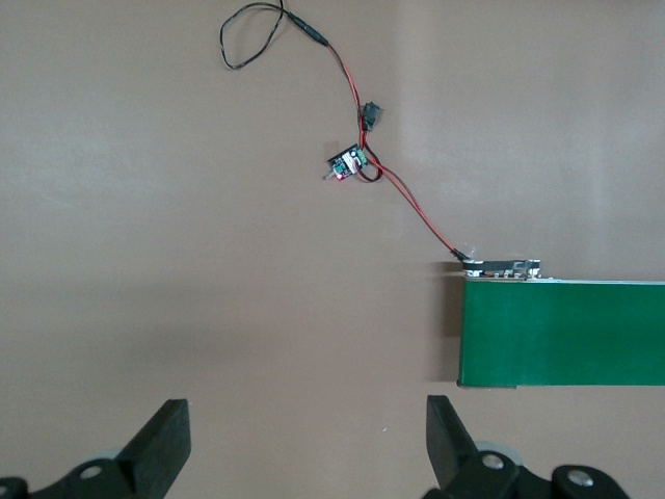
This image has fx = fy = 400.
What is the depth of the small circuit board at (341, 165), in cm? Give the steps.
Actual size ~ 5.9 cm
Endpoints: (327, 174), (362, 154)
Apparent size = sqrt((362 - 327)**2 + (174 - 154)**2) = 40 px
Distance = focal length * actual size / apparent size = 400 * 5.9 / 40 = 59.0 cm
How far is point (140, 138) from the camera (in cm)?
57.6
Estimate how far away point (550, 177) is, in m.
0.607
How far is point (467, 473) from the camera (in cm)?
10.2
